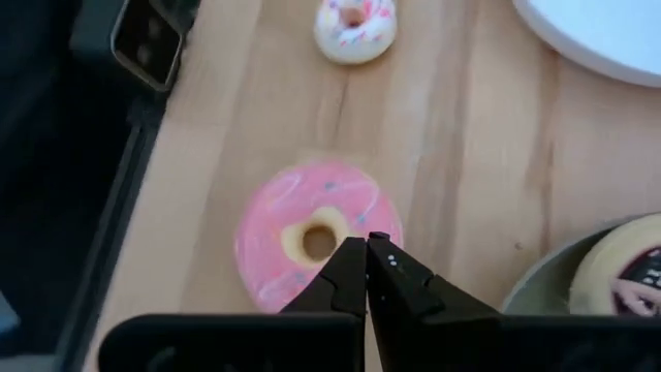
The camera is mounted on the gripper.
The point at (x=148, y=241) is at a depth of 19.2cm.
The camera is separated from the point at (x=316, y=148) by 19.3cm.
From the viewpoint of this photo, the point at (x=176, y=79) is 21.6cm away.
From the lens, the point at (x=546, y=247) is about 16.6cm away.
